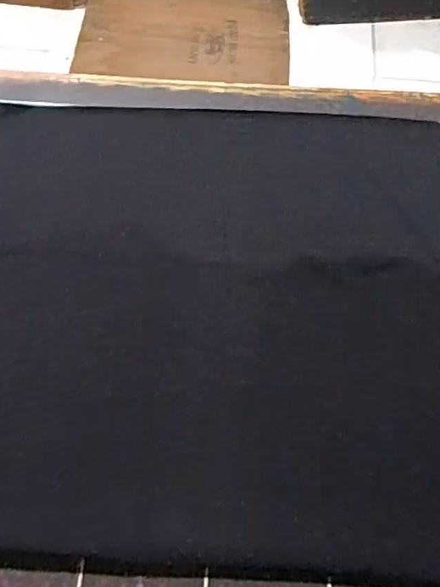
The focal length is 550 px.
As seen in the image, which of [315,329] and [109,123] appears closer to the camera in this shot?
[315,329]

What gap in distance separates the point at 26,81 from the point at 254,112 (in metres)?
0.282

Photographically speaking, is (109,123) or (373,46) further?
(373,46)

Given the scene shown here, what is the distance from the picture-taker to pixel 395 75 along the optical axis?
6.204ft

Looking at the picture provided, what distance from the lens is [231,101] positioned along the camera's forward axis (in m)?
0.634

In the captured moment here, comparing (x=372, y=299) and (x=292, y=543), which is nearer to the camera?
(x=292, y=543)

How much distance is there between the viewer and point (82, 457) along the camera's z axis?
51.7cm

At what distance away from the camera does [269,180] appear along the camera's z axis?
601mm

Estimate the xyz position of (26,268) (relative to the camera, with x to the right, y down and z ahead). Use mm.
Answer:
(-192, -30, 568)

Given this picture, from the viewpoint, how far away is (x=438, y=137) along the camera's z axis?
618 millimetres

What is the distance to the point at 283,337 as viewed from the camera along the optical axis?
538 millimetres

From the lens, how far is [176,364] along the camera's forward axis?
537mm

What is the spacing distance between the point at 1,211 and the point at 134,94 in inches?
8.03

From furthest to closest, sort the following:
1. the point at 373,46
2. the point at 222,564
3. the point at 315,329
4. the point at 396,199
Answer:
1. the point at 373,46
2. the point at 396,199
3. the point at 315,329
4. the point at 222,564

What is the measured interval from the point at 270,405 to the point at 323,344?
0.252 feet

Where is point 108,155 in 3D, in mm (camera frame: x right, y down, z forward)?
(-124, -159, 612)

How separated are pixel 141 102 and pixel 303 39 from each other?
5.143ft

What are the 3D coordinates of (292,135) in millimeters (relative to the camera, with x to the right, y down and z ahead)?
(86, -187, 618)

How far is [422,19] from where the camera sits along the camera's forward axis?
1.978 m

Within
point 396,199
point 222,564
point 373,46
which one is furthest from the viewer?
point 373,46

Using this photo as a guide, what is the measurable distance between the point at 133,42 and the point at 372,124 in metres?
1.577

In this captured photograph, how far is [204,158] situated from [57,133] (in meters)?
0.169

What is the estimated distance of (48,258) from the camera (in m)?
0.572
